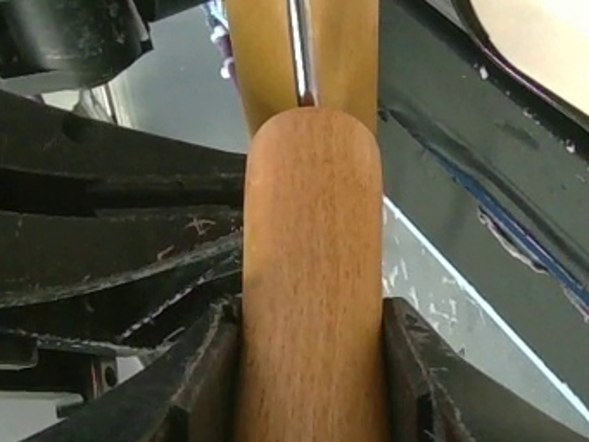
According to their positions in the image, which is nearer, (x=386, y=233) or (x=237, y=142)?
(x=386, y=233)

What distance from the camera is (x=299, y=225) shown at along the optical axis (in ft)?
0.44

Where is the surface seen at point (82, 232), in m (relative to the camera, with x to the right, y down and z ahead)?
(-0.048, 0.002, 0.171)

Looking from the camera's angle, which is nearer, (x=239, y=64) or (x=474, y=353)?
(x=239, y=64)

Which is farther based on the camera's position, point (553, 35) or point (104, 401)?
point (553, 35)

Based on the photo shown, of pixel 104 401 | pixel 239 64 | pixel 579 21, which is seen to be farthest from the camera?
pixel 579 21

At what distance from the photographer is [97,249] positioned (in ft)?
0.56

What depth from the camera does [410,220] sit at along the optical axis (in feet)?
1.34

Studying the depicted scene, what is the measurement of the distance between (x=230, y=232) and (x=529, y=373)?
240 mm

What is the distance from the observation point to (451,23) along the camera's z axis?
311 mm

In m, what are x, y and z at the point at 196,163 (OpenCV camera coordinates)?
(-0.025, -0.015, 0.191)

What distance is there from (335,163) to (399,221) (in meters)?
0.28

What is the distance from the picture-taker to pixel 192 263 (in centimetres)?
20.0

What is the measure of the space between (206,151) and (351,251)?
72 mm

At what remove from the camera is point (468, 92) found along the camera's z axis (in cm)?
32.1

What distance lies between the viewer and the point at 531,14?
0.878ft

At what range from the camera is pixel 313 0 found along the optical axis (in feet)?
0.56

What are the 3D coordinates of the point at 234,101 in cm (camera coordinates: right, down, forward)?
(-4.5, -9.2, 57.1)

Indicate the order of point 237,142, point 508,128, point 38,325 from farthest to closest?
point 237,142 → point 508,128 → point 38,325

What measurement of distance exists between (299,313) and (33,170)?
7.8cm

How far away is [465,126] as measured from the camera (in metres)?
0.33

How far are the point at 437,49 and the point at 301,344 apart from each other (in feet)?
0.77

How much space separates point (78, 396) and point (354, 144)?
11.6 centimetres
